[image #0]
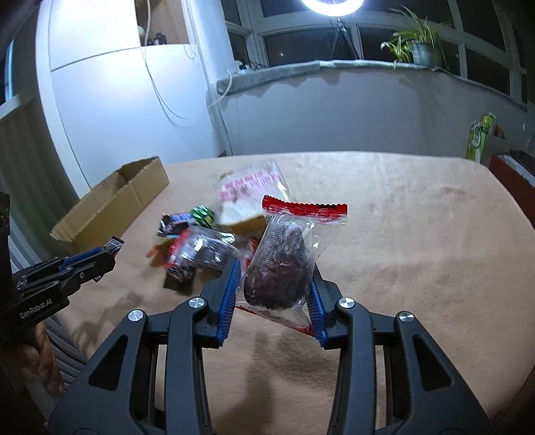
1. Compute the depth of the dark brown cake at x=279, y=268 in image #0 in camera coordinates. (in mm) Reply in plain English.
The z-distance from the camera to the dark brown cake at x=279, y=268 in image #0 is 94 mm.
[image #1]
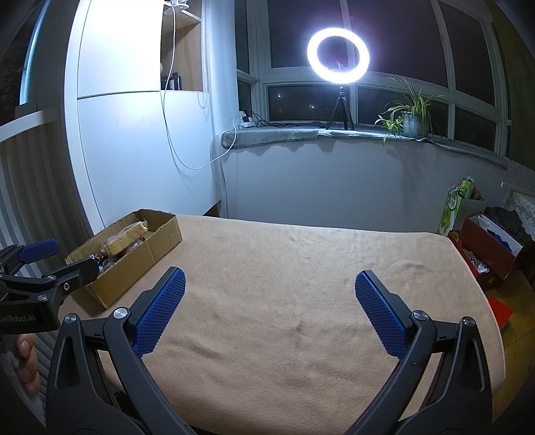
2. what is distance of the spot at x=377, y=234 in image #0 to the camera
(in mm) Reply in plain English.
The distance between the lens and the spot at x=377, y=234 in image #0 is 191 mm.
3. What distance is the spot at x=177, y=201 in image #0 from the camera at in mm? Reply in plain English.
The distance from the camera to the spot at x=177, y=201 in image #0 is 331 mm.
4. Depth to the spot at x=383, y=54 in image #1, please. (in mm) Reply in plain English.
The spot at x=383, y=54 in image #1 lies at roughly 1031 mm from the camera.
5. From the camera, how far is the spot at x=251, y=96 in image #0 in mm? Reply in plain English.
Seen from the camera, the spot at x=251, y=96 in image #0 lies at a depth of 722 mm.
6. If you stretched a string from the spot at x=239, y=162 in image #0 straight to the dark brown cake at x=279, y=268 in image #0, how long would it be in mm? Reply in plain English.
In the real scene, the spot at x=239, y=162 in image #0 and the dark brown cake at x=279, y=268 in image #0 are separated by 340 mm, point to point.
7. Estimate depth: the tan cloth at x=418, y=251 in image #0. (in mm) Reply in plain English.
Along the camera's viewing axis, the tan cloth at x=418, y=251 in image #0 is 160 mm out.
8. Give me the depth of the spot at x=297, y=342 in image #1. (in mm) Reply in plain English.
The spot at x=297, y=342 in image #1 has a depth from the camera of 221 mm.
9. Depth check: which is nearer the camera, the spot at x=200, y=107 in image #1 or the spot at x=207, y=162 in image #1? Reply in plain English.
For the spot at x=200, y=107 in image #1 versus the spot at x=207, y=162 in image #1, closer to the camera is the spot at x=200, y=107 in image #1.
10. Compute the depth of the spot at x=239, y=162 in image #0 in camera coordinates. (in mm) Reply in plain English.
The depth of the spot at x=239, y=162 in image #0 is 404 mm.
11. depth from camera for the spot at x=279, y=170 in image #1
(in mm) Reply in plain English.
The camera is separated from the spot at x=279, y=170 in image #1 by 867 mm.
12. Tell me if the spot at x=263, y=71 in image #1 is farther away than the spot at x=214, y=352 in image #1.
Yep
